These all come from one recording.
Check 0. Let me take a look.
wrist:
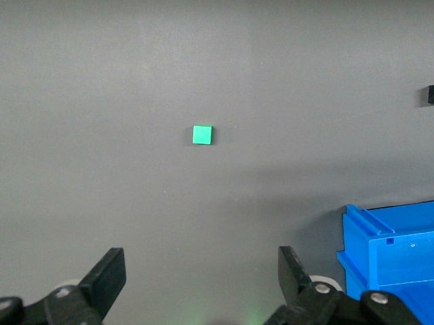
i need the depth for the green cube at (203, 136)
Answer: ~52.9 cm
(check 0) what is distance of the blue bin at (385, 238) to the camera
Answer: ~44.5 cm
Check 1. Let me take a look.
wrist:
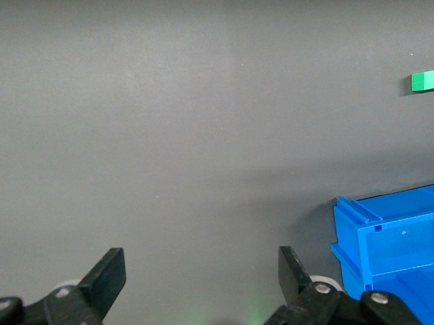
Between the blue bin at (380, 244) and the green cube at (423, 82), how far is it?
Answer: ~37.2 cm
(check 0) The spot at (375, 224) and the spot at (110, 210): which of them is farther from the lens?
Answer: The spot at (110, 210)
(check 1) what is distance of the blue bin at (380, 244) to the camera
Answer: ~62.2 cm
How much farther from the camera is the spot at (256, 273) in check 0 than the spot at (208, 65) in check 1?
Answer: 9.8 cm
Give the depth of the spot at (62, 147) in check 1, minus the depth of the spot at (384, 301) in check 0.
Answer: 47.7 cm
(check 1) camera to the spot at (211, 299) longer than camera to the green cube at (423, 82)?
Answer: Yes
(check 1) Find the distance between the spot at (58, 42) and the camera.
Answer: ~52.4 cm
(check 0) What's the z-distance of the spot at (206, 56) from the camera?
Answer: ~52.0 cm
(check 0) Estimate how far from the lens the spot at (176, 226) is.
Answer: ~60.9 cm
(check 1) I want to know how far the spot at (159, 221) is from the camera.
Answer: ~60.9 cm
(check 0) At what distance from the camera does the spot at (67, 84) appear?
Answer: ~53.8 cm
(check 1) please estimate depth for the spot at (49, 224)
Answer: ~60.9 cm
